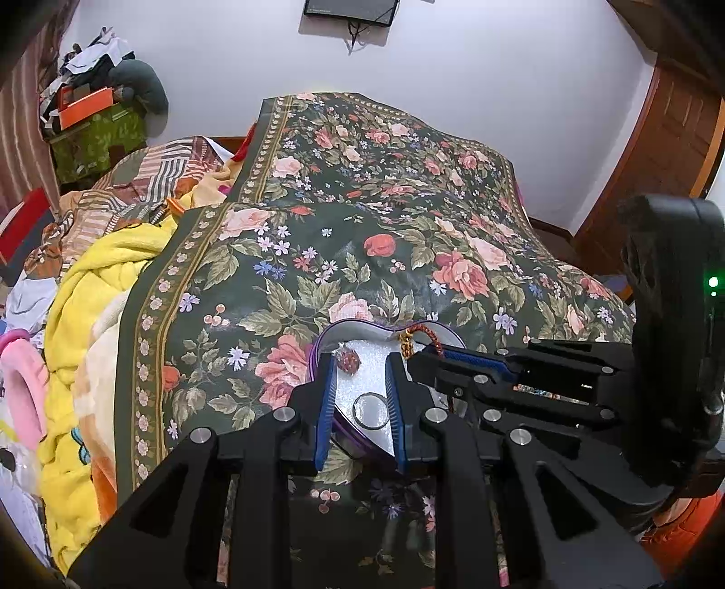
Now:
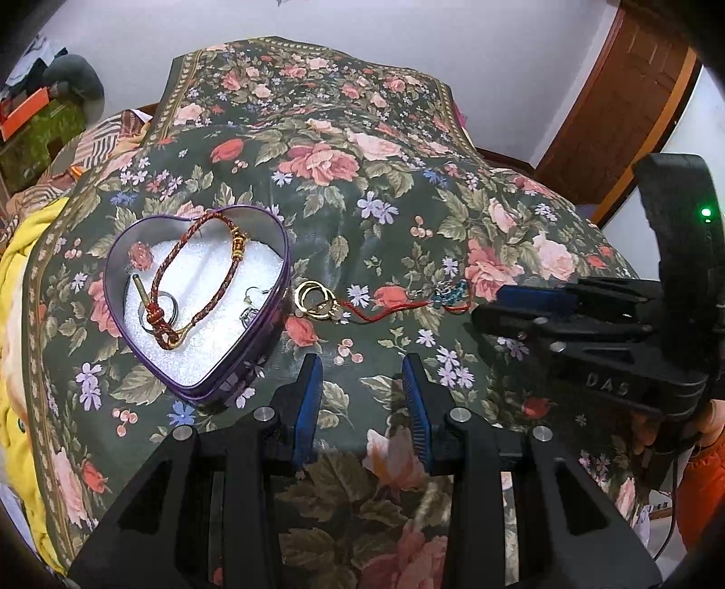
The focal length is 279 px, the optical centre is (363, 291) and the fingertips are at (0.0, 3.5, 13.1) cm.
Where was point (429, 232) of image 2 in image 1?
[533, 339]
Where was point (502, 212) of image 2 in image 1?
[575, 317]
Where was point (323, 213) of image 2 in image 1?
[470, 324]
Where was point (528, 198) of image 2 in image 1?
[592, 302]
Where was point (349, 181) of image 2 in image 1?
[486, 296]
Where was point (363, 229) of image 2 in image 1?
[496, 339]
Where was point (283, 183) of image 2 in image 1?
[440, 293]
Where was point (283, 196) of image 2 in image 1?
[440, 305]
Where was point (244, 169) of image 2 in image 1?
[403, 271]
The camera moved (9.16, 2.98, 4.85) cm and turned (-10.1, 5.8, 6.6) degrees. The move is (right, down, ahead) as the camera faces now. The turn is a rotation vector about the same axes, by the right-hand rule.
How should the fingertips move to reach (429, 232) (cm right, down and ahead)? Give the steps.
Same point in image 1: (533, 339)
Lens distortion: too large to triangulate
Depth ≈ 19.8 cm
Right of the camera ≈ 4.9 cm
Down from the camera ≈ -4.3 cm
From the fingertips = (right, down, depth) − fingertips = (4.9, -4.3, 19.8) − (0.0, 3.5, 13.1) = (4.9, -7.8, 6.7) cm
Between the fingers? no
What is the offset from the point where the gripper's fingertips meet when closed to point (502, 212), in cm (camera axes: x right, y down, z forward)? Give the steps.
Same point in image 1: (575, 317)
Lens distortion: too large to triangulate
Depth ≈ 23.2 cm
Right of the camera ≈ 13.1 cm
Down from the camera ≈ -7.5 cm
From the fingertips = (right, down, depth) − fingertips = (13.1, -7.5, 23.2) − (0.0, 3.5, 13.1) = (13.1, -11.0, 10.1) cm
Between the fingers? no
